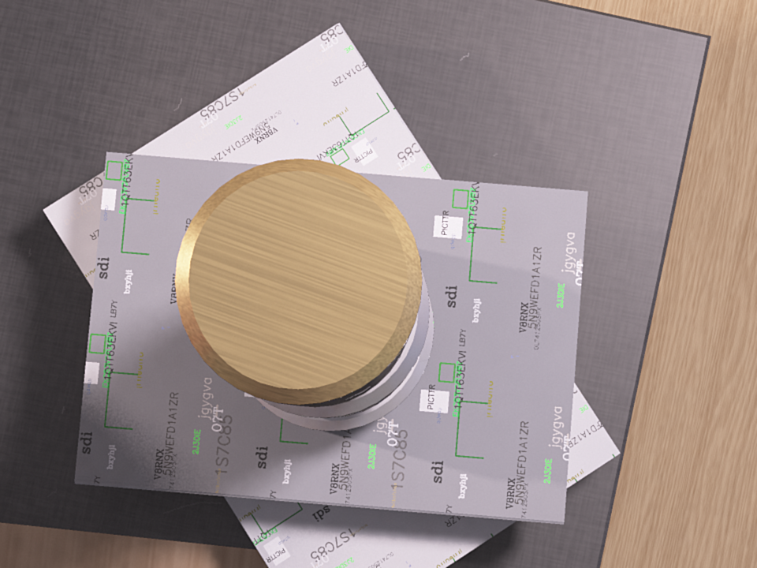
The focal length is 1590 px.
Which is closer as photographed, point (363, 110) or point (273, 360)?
point (273, 360)

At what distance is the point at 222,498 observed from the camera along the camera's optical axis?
2.424 ft

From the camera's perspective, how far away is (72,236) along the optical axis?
717mm

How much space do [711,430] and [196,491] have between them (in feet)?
2.744

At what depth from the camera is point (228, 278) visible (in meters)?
0.420

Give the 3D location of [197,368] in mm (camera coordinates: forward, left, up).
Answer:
(685, 78, -37)

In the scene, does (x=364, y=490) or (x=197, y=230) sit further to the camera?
(x=364, y=490)

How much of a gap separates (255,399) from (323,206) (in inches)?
10.79

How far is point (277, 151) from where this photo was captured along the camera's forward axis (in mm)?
721

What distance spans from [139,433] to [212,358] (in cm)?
27.3

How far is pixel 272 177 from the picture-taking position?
16.64 inches

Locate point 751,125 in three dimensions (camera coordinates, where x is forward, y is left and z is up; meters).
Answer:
(1.450, -0.340, 0.145)

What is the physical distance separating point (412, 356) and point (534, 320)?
0.155 m

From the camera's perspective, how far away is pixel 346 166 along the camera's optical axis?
72.0cm

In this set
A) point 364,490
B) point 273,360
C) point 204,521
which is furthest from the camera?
point 204,521

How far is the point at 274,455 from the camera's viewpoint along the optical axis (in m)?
0.682

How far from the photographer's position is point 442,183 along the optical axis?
69.2cm
